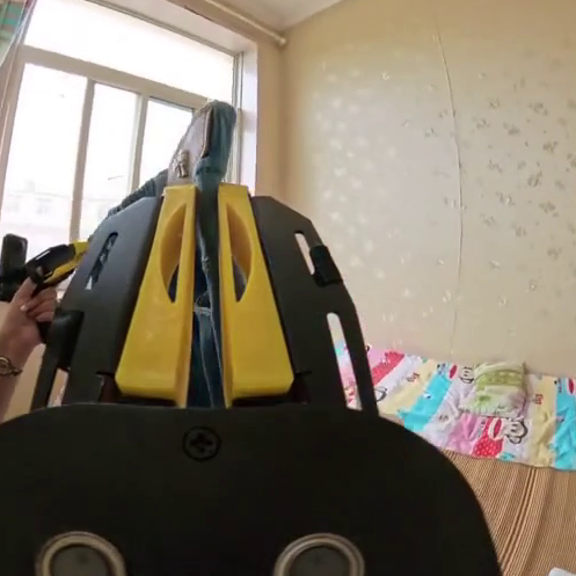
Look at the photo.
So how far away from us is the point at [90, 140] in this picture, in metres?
1.67
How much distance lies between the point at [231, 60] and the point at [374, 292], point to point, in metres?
2.40
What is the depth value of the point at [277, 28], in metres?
2.45
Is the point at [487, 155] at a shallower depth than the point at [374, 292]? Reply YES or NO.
YES
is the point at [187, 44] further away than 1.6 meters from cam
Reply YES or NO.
YES
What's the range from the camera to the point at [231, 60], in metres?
2.49
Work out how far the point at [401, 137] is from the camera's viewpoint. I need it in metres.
2.08
